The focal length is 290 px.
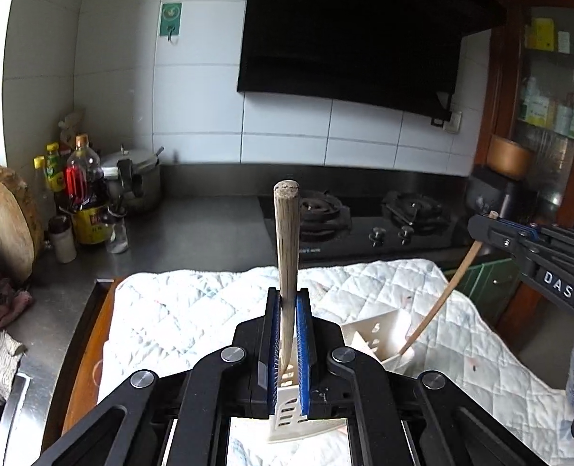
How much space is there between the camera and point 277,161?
42.53 inches

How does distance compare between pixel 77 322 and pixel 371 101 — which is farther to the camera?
pixel 371 101

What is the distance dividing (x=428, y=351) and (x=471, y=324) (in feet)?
0.48

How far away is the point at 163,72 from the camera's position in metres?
0.83

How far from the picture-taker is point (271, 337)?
0.09m

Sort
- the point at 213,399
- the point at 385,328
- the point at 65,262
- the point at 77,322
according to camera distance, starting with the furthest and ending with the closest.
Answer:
the point at 65,262 > the point at 77,322 > the point at 385,328 > the point at 213,399

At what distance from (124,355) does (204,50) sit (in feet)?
3.04

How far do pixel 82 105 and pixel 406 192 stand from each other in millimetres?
1382

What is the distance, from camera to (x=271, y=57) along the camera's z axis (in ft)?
2.69

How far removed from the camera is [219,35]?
0.81m

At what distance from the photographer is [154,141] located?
936 millimetres

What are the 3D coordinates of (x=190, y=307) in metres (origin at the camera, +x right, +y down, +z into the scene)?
(-0.175, 0.136, 0.502)

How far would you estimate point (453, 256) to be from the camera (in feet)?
2.64

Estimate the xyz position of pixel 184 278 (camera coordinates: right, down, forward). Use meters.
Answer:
(-0.208, 0.094, 0.568)

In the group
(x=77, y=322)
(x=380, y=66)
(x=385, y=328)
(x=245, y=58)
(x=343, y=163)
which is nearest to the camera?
(x=385, y=328)

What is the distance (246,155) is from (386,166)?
596 mm

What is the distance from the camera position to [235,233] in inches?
32.09

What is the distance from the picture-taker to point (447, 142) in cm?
119.6

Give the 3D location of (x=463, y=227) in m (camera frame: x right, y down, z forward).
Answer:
(0.686, -0.017, 0.990)

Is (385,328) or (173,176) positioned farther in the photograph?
(173,176)

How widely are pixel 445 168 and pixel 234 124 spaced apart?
39.49 inches

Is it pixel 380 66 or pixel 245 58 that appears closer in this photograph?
pixel 245 58

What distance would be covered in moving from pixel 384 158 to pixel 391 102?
257 mm
